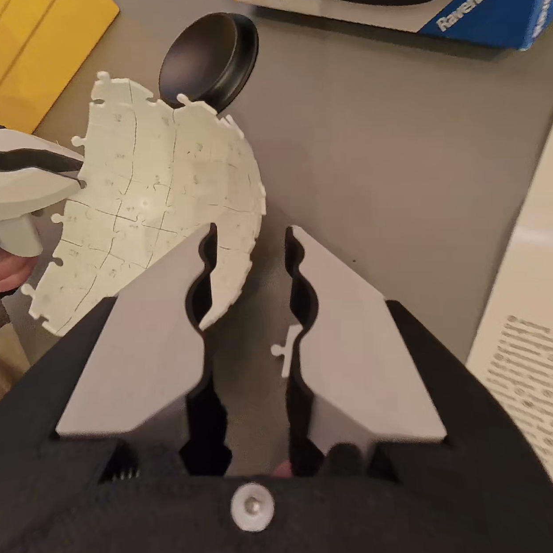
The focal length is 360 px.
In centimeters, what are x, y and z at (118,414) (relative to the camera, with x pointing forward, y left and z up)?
(6.5, 2.9, -2.5)

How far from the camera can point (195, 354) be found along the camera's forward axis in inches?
3.04

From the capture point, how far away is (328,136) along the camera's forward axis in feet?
0.655

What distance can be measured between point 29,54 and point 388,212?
374mm

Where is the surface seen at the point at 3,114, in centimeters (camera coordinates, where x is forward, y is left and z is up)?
(34.2, 28.4, 16.8)

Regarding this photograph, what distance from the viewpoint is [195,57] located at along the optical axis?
249 mm

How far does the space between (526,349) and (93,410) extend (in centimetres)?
14.8

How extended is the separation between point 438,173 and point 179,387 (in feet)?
0.501

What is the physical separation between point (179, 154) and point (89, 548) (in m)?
0.172

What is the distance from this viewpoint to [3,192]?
17.4 cm

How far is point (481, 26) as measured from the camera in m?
0.152

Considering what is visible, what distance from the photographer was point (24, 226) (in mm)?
196

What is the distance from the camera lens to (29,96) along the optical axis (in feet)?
1.133

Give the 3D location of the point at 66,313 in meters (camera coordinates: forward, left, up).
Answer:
(0.189, 0.117, -0.020)

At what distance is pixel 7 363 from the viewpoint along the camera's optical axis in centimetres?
31.9

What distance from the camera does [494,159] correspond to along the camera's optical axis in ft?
0.523
